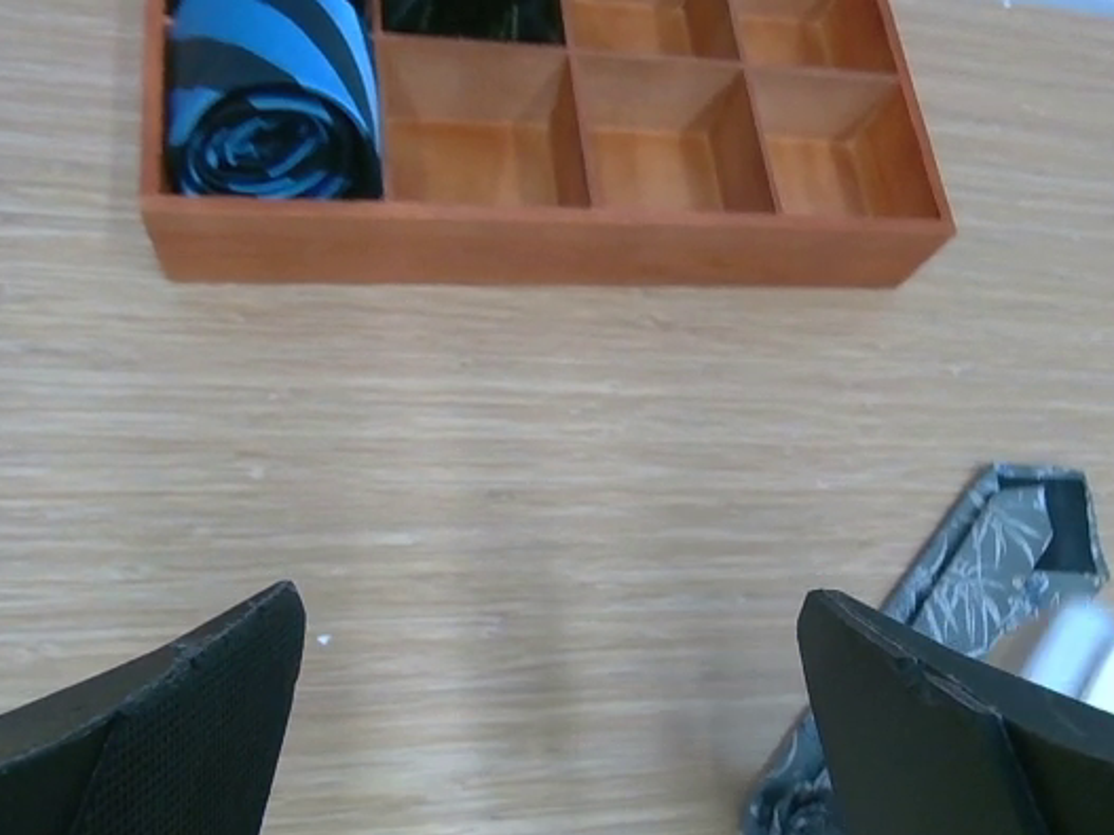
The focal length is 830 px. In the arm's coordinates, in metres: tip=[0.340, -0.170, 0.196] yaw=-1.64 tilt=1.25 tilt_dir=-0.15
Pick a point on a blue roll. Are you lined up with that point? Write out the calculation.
Blue roll: at (271, 89)
Going straight down, the gripper lands at: (457, 725)
Gap right in the image ≈ -0.083 m
Gap up in the image ≈ 0.207 m
Image right, in the arm's axes = (cos(yaw), sin(yaw)) = (cos(-1.64), sin(-1.64)) = (-0.069, -0.998)
Image up, in the arm's axes = (-sin(yaw), cos(yaw)) = (0.998, -0.069)
Move = gap right · image right + gap up · image up = -0.083 · (-0.069, -0.998) + 0.207 · (0.998, -0.069) = (0.212, 0.069) m
New position = tip + move = (0.340, -0.170) + (0.212, 0.069) = (0.552, -0.101) m
Length of the move = √(0.212² + 0.069²) = 0.223 m
Lined up (within 0.02 m)? 0.223 ≥ 0.02, so no
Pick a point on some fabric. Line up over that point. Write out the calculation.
Fabric: at (1013, 550)
Going straight down, the gripper lands at: (457, 725)
Gap right in the image ≈ 0.247 m
Gap up in the image ≈ 0.080 m
Image right, in the arm's axes = (cos(yaw), sin(yaw)) = (cos(-1.64), sin(-1.64)) = (-0.069, -0.998)
Image up, in the arm's axes = (-sin(yaw), cos(yaw)) = (0.998, -0.069)
Move = gap right · image right + gap up · image up = 0.247 · (-0.069, -0.998) + 0.080 · (0.998, -0.069) = (0.063, -0.252) m
New position = tip + move = (0.340, -0.170) + (0.063, -0.252) = (0.403, -0.422) m
Length of the move = √(0.063² + (-0.252)²) = 0.260 m
Lined up to begin with (within 0.02 m)? 0.260 ≥ 0.02, so no
